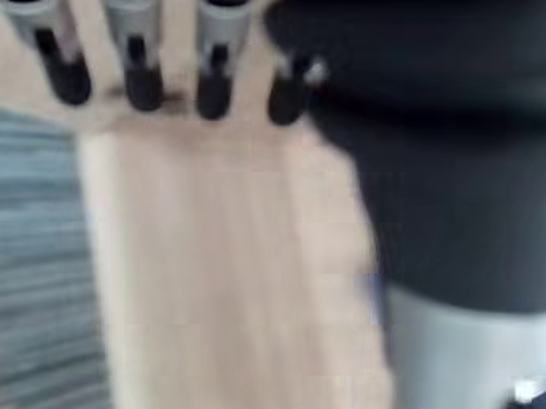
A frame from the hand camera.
- From the point at <252, 245>, how far is the point at <105, 102>? In cm, please.
- 31.3 cm
- Give me the range from the camera to the point at <282, 350>. In cm, please.
- 70.9 cm
- distance the point at <113, 279> and the point at <282, 350>
In cm, please.
- 27.9 cm
- Given 90 cm, is the point at <113, 279> nearer the camera than that?
- yes
- What depth does the camera see the point at <105, 102> at? In cm, please.
- 49.2 cm
- Can you measure the point at <261, 134> to the point at <421, 344>? In cm, please.
- 57.5 cm
- Of the point at <261, 134> and the point at <457, 228>, which one is farther from the camera?
- the point at <261, 134>
